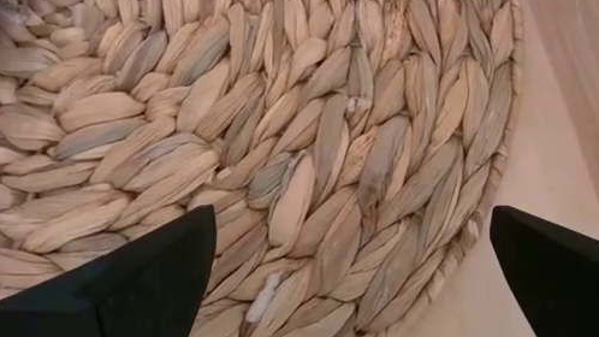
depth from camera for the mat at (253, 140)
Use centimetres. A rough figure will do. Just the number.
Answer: 15
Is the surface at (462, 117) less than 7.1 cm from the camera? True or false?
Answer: False
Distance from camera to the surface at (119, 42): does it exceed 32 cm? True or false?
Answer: False
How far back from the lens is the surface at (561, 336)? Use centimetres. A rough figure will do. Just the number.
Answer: 8
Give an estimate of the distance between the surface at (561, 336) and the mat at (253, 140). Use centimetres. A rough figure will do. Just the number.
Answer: 11
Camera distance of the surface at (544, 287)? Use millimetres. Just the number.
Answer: 84
